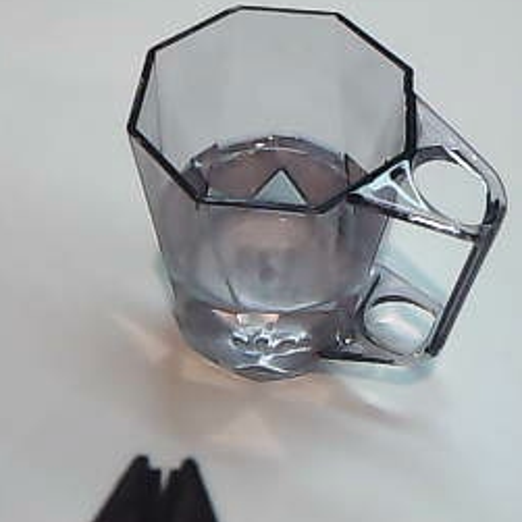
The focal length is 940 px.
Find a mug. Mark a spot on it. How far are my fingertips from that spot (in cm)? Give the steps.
Where the fingertips would meet: at (168, 500), depth ~ 9.6 cm
Mug: at (283, 134), depth ~ 31.2 cm
Ahead = object depth - fingertip depth = 31.2 - 9.6 = 21.6 cm
Right of the fingertips ~ 1.8 cm
Down from the fingertips ~ -3.7 cm
Straight-line distance = sqrt(ahead**2 + right**2 + down**2) = sqrt(21.6**2 + 1.8**2 + (-3.7)**2) = 22.0 cm
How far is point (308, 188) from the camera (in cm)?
30.3
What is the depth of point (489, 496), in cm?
28.7
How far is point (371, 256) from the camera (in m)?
0.277
